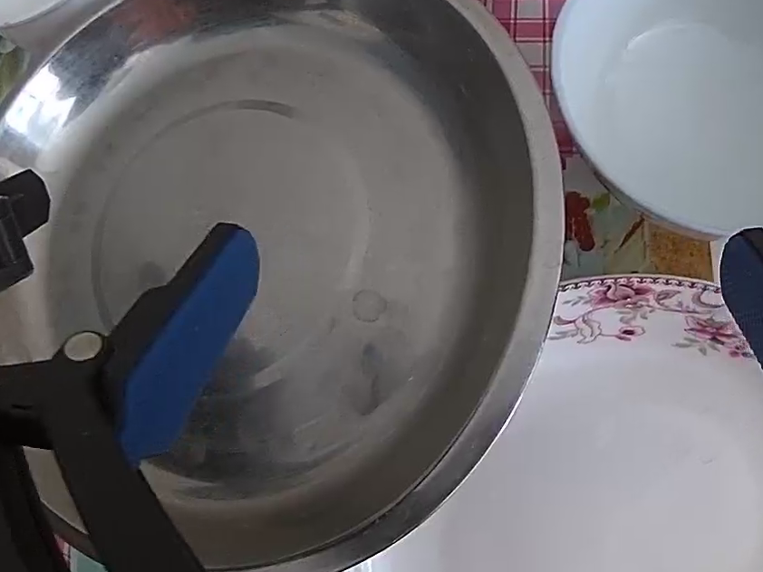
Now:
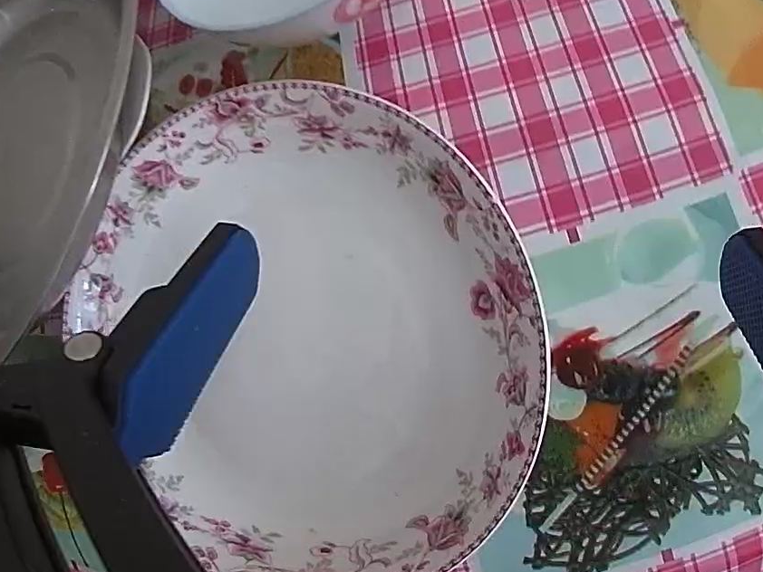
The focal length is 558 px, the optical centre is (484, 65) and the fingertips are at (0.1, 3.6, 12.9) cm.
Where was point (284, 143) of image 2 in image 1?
[661, 336]
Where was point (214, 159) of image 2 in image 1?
[567, 337]
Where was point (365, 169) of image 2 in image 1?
[744, 379]
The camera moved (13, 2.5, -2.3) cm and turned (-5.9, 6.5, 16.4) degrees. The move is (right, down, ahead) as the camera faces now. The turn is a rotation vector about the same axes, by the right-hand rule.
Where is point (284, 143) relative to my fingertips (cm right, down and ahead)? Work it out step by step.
Match in image 1: (661, 336)
Lens distortion: too large to triangulate
Estimated depth ≈ 19.2 cm
Right of the camera ≈ -7.2 cm
Down from the camera ≈ 2.8 cm
Offset = (right, down, depth) - fingertips = (-7.2, 2.8, 19.2) - (0.1, 3.6, 12.9) = (-7.3, -0.8, 6.3) cm
Between the fingers? no
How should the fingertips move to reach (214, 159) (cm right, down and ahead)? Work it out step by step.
Match in image 1: (567, 337)
Lens distortion: too large to triangulate
Estimated depth ≈ 19.2 cm
Right of the camera ≈ -10.3 cm
Down from the camera ≈ 3.6 cm
Offset = (right, down, depth) - fingertips = (-10.3, 3.6, 19.2) - (0.1, 3.6, 12.9) = (-10.4, 0.0, 6.3) cm
Between the fingers? no
